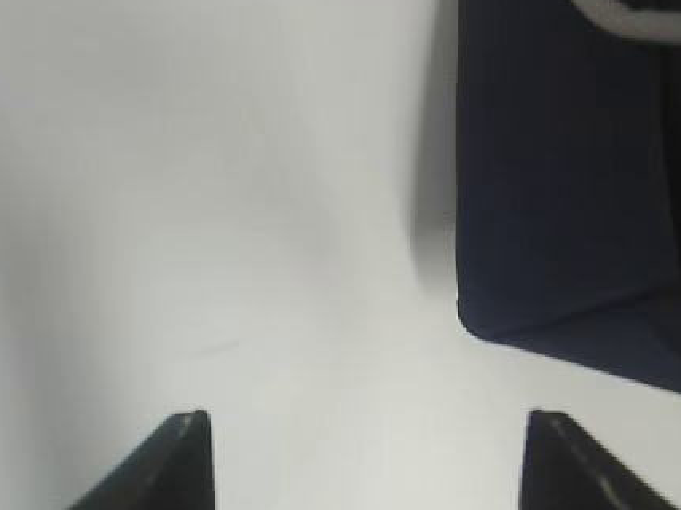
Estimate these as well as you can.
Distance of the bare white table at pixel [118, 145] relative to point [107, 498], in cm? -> Approximately 30.8 cm.
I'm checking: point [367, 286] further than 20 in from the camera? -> Nope
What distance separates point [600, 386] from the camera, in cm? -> 38.7 cm, roughly.
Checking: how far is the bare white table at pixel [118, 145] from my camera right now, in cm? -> The camera is 37.7 cm from the bare white table at pixel [118, 145].
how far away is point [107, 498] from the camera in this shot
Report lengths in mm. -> Somewhere near 90 mm.
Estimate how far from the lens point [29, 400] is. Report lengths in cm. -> Around 37.4 cm.
